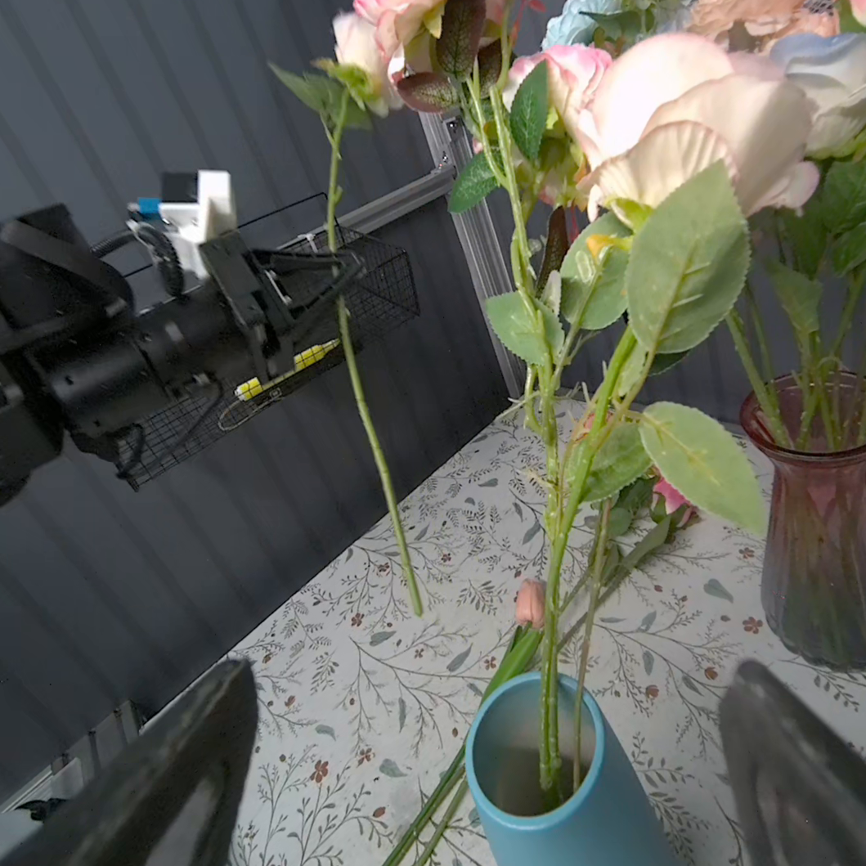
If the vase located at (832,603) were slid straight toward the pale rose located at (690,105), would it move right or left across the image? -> left
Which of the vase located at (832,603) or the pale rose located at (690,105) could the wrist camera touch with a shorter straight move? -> the pale rose
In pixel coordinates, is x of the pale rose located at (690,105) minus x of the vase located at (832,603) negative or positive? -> negative
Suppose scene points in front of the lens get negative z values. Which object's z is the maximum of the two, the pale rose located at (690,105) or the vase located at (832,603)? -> the pale rose
